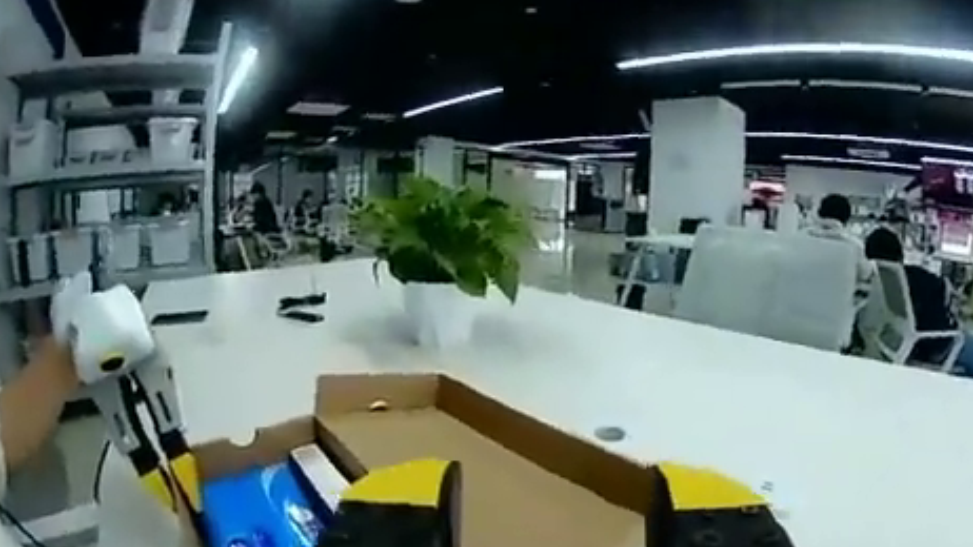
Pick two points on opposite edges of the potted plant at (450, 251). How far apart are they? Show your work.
True span ≈ 26.3 cm
Edges: (399, 280), (519, 214)
Apparent span = √((519 − 399)² + (280 − 214)²) = 137 px
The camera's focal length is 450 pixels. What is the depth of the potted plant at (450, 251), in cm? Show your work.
Distance = focal length × true span ÷ apparent span = 450 × 26.3 ÷ 137 = 86.4 cm
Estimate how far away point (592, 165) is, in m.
5.400
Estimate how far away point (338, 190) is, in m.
5.269
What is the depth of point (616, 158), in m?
5.374
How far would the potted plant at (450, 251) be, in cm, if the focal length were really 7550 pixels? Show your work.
Distance = focal length × true span ÷ apparent span = 7550 × 26.3 ÷ 137 = 1449.4 cm
